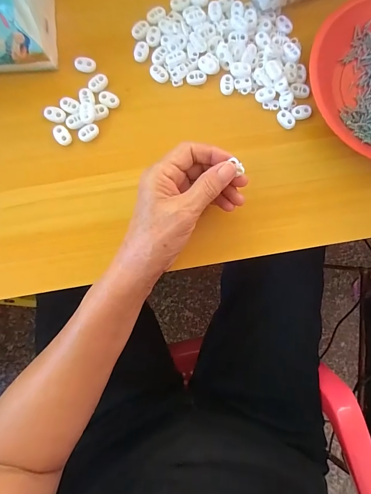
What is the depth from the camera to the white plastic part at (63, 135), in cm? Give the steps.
Edge pixels: (55, 125), (68, 145)
Real size across the view: about 2.5 cm
Size in pixels = sqrt((68 - 55)^2 + (145 - 125)^2) = 24 px
Focal length: about 290 px
Distance from the camera = focal length * real size / size in pixels = 290 * 2.5 / 24 = 30.2 cm
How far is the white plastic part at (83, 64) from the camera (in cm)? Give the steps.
Edge pixels: (74, 65), (96, 65)
Real size across the view: about 2.4 cm
Size in pixels = 96 - 74 = 22 px
Distance from the camera = focal length * real size / size in pixels = 290 * 2.4 / 22 = 31.6 cm
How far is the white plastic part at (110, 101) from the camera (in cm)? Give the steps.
Edge pixels: (99, 93), (118, 105)
Real size across the view: about 2.5 cm
Size in pixels = sqrt((118 - 99)^2 + (105 - 93)^2) = 22 px
Distance from the camera = focal length * real size / size in pixels = 290 * 2.5 / 22 = 33.0 cm
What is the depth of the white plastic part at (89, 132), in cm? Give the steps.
Edge pixels: (77, 133), (99, 132)
Real size across the view: about 2.3 cm
Size in pixels = sqrt((99 - 77)^2 + (133 - 132)^2) = 22 px
Distance from the camera = focal length * real size / size in pixels = 290 * 2.3 / 22 = 30.3 cm
